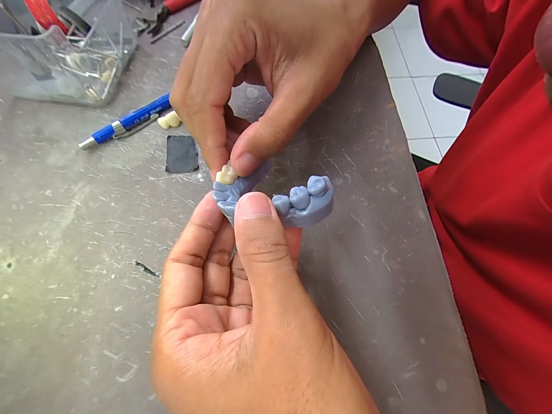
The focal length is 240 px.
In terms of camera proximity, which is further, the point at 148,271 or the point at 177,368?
the point at 148,271

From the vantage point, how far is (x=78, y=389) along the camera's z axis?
0.427 feet

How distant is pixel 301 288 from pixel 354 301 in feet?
0.275

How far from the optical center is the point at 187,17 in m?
0.241

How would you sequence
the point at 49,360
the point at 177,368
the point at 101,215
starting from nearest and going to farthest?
the point at 177,368, the point at 49,360, the point at 101,215

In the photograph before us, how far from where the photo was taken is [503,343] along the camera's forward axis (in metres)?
0.190

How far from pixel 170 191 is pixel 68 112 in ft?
0.381

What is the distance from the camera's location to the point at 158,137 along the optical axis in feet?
0.623

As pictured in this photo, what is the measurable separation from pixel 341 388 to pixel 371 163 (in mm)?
157

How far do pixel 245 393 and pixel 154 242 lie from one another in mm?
118

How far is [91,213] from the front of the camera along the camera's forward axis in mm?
167

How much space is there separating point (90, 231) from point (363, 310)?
0.187 metres

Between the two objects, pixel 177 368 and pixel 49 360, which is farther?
pixel 49 360

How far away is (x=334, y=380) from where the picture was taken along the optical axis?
0.225 ft

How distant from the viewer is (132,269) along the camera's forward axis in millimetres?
153

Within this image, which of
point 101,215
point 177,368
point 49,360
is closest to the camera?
point 177,368

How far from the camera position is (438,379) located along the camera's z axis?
13.7 cm

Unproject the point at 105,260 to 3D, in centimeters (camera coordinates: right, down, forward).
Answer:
(-11.1, 3.5, 15.6)

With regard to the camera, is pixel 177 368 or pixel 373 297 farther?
pixel 373 297

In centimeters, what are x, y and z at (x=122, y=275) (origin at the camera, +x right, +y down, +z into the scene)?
(-9.8, 4.3, 15.2)

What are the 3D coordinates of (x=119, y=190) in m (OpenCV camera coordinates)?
(-0.113, -0.012, 0.173)

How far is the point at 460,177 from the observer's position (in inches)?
10.80

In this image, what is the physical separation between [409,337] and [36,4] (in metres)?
0.364
